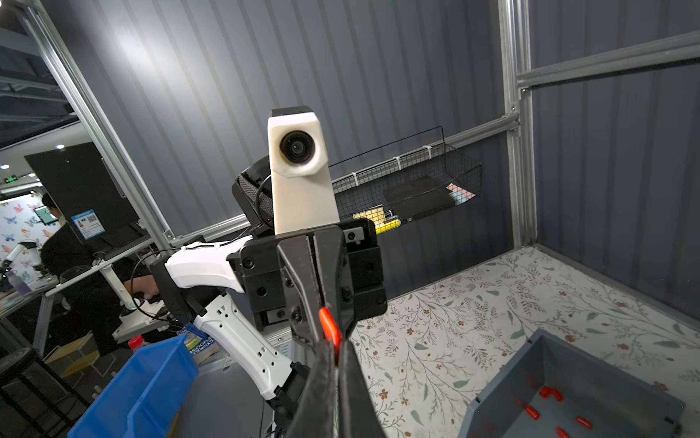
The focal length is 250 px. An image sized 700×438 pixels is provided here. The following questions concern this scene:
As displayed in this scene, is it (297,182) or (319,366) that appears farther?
(297,182)

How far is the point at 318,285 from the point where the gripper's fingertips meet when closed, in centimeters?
3.3

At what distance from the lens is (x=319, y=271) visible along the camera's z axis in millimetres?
127

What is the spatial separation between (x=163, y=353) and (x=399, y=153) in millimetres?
814

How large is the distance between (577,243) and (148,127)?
1.140m

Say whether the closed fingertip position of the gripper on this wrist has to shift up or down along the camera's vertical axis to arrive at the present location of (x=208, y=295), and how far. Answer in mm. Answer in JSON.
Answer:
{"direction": "down", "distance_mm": 83}

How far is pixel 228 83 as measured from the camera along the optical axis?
582 mm

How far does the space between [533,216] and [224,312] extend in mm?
895

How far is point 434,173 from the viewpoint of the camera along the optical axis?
0.703 meters

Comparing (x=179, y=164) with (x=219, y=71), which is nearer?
(x=219, y=71)

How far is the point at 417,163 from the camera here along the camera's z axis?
0.689 metres

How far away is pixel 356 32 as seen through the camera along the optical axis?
1.903ft

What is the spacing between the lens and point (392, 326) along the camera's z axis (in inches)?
26.53

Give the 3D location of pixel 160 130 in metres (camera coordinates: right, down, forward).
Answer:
(-0.435, -0.191, 0.595)

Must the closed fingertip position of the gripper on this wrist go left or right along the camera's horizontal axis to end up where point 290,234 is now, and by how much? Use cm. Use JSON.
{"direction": "left", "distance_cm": 3.2}

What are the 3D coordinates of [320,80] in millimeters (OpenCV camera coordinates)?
(-46, -308, 602)

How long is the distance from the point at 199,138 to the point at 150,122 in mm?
110

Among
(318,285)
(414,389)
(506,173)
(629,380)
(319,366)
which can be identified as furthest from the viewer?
(506,173)

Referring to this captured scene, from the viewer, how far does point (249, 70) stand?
0.579m

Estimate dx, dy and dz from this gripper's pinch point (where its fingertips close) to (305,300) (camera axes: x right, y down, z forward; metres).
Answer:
(-0.016, -0.014, 0.019)

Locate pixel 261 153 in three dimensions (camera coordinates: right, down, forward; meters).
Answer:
(-0.202, -0.151, 0.639)

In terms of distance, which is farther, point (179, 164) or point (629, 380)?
point (179, 164)

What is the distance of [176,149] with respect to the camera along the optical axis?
0.613 metres

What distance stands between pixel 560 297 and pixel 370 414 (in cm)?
75.6

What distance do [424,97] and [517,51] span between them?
0.804ft

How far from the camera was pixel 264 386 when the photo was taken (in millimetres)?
427

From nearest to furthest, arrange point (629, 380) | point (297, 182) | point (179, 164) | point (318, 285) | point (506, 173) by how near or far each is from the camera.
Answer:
point (318, 285) < point (297, 182) < point (629, 380) < point (179, 164) < point (506, 173)
